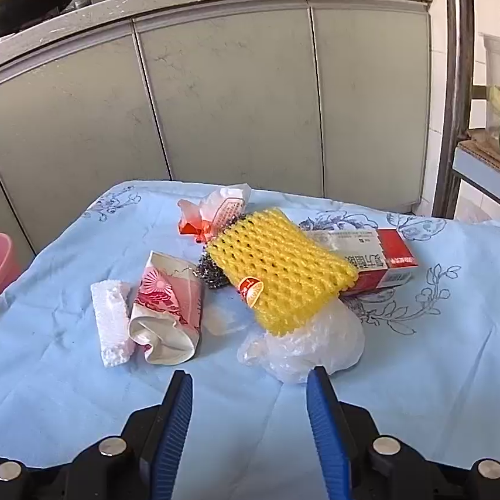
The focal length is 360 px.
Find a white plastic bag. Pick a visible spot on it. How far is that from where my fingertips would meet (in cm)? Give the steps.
Where the fingertips would meet: pixel (251, 385), depth ≈ 12.9 cm
White plastic bag: pixel (329, 342), depth ≈ 20.4 cm
Forward = object depth - fingertip depth = 20.4 - 12.9 = 7.5 cm
Right of the fingertips ≈ 4.6 cm
Down from the fingertips ≈ -0.4 cm
Distance = sqrt(forward^2 + right^2 + down^2) = sqrt(7.5^2 + 4.6^2 + (-0.4)^2) = 8.8 cm
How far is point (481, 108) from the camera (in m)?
0.41
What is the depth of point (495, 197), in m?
0.38
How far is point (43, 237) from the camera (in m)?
0.79
